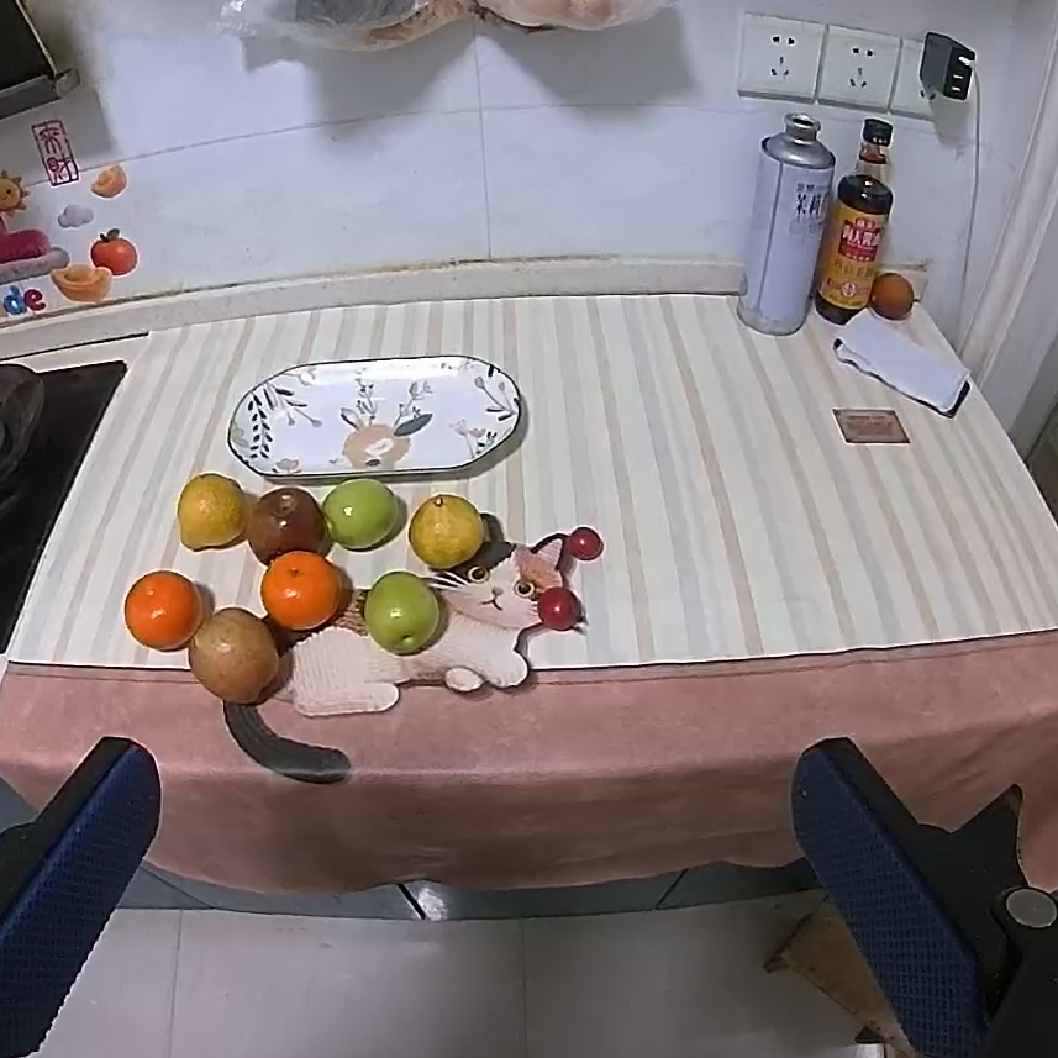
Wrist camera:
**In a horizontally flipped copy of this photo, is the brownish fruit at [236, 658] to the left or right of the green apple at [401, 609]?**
right

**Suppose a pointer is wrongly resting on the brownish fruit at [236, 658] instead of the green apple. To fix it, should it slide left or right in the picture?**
right

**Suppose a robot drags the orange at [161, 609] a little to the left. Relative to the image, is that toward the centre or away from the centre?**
away from the centre

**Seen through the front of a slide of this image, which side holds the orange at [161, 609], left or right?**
left

